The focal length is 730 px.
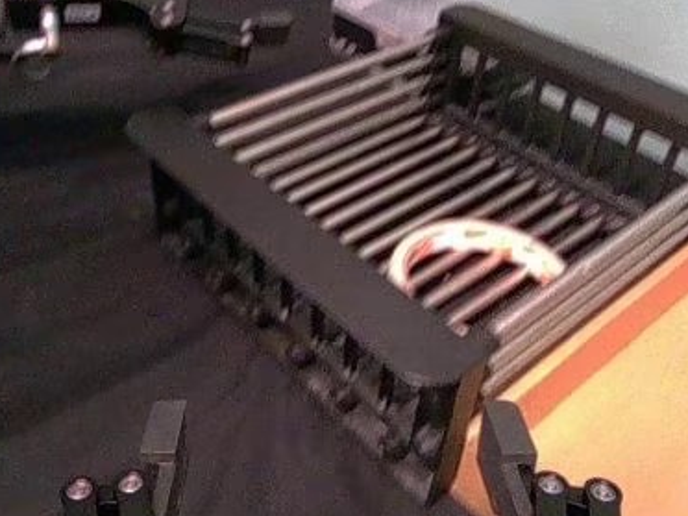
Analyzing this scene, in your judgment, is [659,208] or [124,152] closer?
[659,208]

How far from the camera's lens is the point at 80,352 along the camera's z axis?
35.8cm

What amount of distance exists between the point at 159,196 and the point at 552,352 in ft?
0.743

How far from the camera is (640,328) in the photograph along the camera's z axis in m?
0.376

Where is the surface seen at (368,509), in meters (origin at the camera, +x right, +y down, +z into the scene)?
(0.010, 0.102, 0.304)

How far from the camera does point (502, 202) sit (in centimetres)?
44.4

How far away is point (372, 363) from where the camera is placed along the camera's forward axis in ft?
1.098

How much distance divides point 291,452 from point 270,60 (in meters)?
0.379

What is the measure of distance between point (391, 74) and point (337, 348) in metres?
0.205

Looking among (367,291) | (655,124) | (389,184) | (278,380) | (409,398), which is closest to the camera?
(367,291)

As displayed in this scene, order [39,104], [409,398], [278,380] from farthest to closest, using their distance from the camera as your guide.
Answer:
[39,104], [278,380], [409,398]

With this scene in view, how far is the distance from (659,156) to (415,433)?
0.287 metres

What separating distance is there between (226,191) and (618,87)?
0.767 ft

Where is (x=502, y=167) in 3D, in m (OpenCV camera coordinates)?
(0.103, -0.060, 0.477)

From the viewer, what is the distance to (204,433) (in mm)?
327

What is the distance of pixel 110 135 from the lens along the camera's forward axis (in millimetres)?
508

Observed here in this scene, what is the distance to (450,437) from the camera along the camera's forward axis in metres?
0.275

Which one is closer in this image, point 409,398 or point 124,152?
point 409,398

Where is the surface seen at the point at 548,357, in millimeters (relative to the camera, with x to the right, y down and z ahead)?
(86, 42, 316)

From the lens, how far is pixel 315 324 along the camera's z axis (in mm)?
342

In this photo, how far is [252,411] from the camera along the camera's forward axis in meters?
0.337

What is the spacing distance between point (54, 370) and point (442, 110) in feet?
1.023

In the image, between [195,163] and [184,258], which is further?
[184,258]
